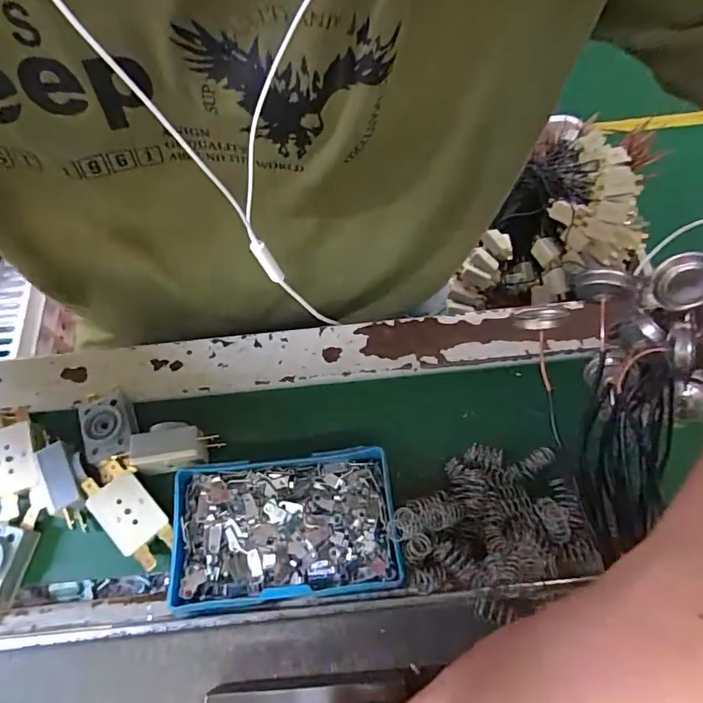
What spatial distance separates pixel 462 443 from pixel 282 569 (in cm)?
14.8

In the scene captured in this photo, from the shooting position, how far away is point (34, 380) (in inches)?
12.67

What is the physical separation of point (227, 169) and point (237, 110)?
49mm

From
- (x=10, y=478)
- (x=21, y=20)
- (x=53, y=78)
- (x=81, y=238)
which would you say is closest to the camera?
(x=21, y=20)

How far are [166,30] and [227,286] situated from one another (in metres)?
0.166

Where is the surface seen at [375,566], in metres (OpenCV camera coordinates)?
(0.012, 0.110, 0.263)

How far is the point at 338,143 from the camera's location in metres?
0.258

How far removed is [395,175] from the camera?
0.281m

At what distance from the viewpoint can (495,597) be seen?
241mm

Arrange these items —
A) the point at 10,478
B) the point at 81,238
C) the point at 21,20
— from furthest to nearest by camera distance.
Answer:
the point at 81,238, the point at 10,478, the point at 21,20

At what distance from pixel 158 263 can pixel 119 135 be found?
0.095 m

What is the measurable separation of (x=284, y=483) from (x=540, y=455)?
14.7 centimetres

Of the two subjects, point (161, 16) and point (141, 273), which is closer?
point (161, 16)

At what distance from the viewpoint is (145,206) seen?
29.8 centimetres

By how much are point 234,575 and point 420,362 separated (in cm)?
16.3

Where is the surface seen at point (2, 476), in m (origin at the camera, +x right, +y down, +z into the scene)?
(-0.193, 0.069, 0.277)

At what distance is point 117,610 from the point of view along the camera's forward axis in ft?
0.881

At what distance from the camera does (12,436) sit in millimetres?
285

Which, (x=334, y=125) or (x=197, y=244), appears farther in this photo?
(x=197, y=244)

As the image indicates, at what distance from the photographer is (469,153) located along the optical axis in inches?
10.48

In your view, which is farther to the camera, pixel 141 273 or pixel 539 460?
pixel 141 273

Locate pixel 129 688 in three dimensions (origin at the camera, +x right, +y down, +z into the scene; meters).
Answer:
(-0.099, 0.150, 0.227)

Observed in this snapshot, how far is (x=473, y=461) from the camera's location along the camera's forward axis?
0.296m
